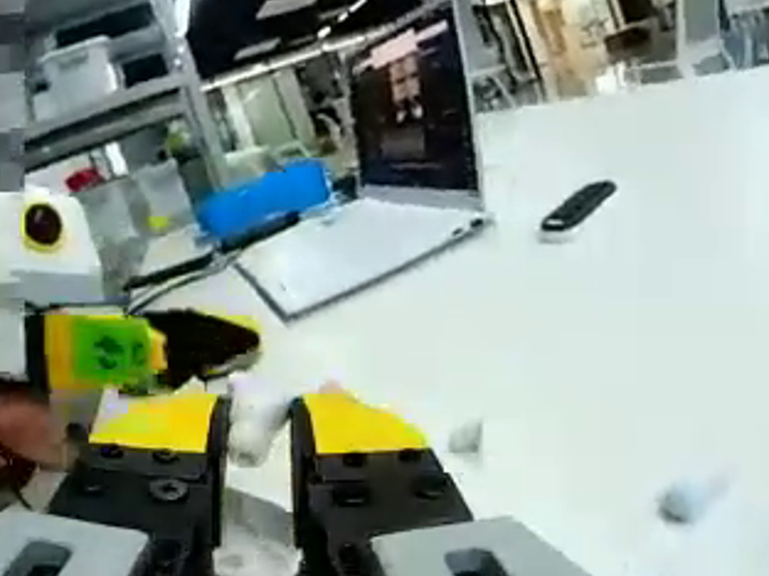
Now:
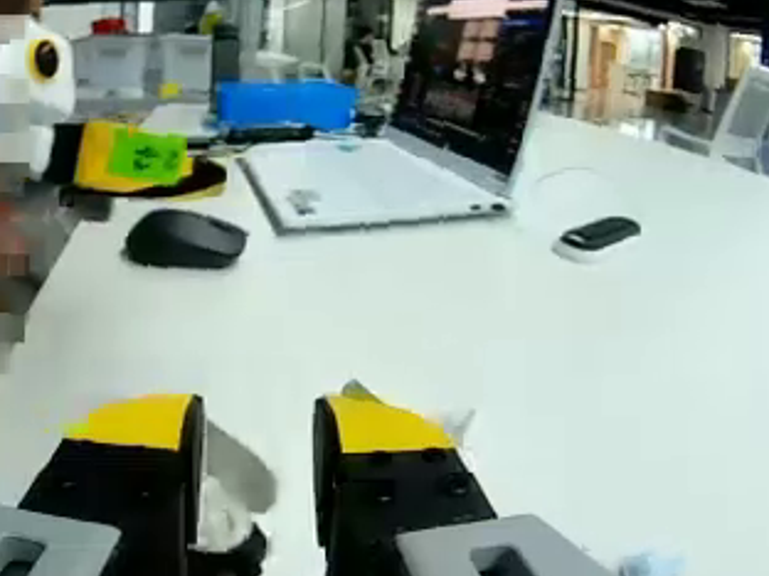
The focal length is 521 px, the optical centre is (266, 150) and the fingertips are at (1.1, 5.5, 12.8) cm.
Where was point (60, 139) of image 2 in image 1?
[29, 336]
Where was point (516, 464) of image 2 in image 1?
[533, 457]
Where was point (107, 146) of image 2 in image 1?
[67, 344]
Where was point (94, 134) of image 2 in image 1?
[54, 331]
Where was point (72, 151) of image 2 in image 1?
[40, 352]
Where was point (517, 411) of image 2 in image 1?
[534, 407]
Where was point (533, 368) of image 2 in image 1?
[535, 361]
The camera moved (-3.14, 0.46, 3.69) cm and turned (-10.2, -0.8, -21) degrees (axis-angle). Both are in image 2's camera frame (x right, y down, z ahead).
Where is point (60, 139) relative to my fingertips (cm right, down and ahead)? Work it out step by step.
In image 1: (29, 336)
Lens distortion: too large to triangulate
Estimated depth ≈ 22.1 cm
Right of the camera ≈ -9.3 cm
Down from the camera ≈ -0.5 cm
Offset = (right, down, depth) − fingertips = (-9.3, -0.5, 22.1) − (1.1, 5.5, 12.8) = (-10.4, -6.0, 9.3) cm
Between the fingers? no
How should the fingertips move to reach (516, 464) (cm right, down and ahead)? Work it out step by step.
In image 1: (533, 457)
Lens distortion: too large to triangulate
Estimated depth ≈ 18.2 cm
Right of the camera ≈ 11.2 cm
Down from the camera ≈ 14.1 cm
Offset = (right, down, depth) − fingertips = (11.2, 14.1, 18.2) − (1.1, 5.5, 12.8) = (10.1, 8.6, 5.4) cm
Between the fingers? no
